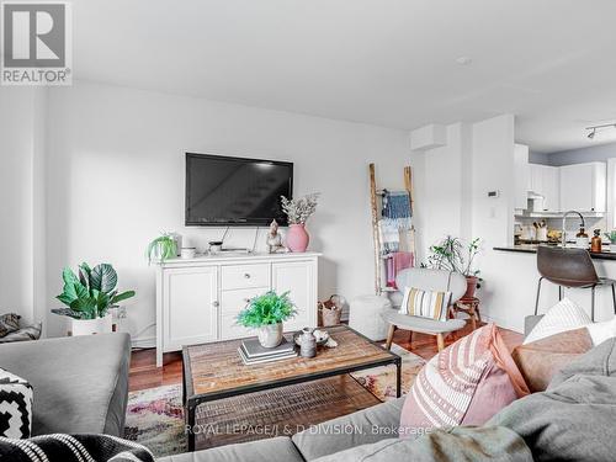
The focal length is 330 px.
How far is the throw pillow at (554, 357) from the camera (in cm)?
95.8
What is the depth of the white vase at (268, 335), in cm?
181.2
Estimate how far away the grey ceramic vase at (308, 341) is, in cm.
176.5
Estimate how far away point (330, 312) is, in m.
3.416
